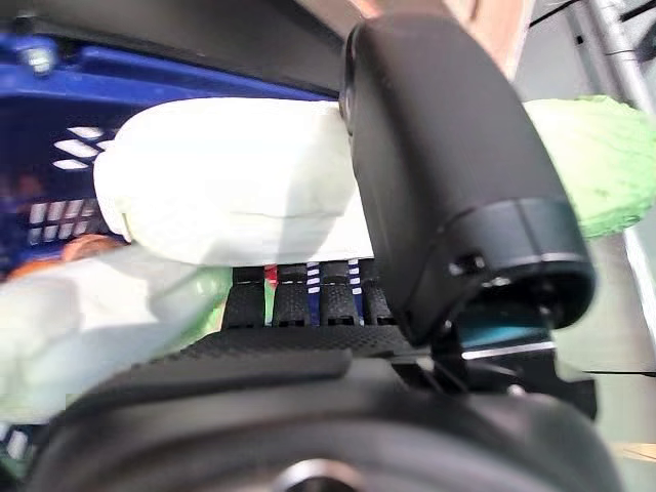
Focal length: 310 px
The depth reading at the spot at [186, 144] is 11cm.
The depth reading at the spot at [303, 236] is 12cm.
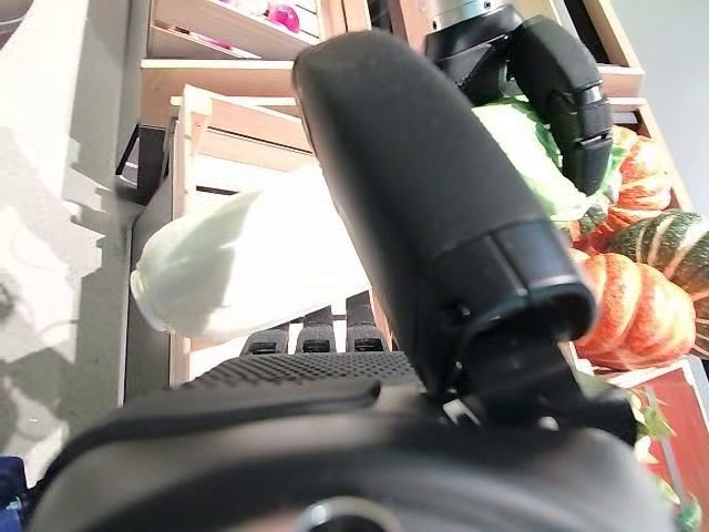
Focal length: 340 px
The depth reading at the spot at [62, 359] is 61cm.
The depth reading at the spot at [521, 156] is 20cm.
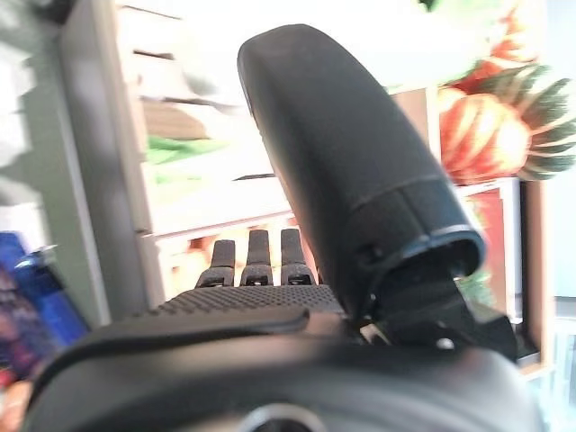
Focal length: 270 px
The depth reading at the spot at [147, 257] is 40cm.
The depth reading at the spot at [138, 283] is 46cm.
